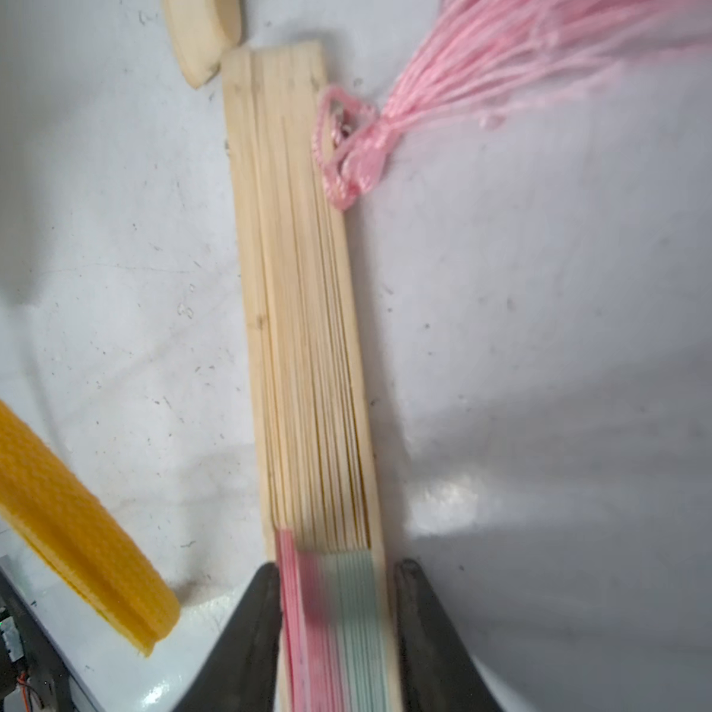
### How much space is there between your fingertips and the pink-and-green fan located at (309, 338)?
That's about 5.5 cm.

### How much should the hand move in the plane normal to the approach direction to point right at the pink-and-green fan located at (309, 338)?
It's 0.8 cm left and 5.0 cm up.

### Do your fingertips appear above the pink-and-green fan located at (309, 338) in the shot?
No.

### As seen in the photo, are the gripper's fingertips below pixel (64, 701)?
No.

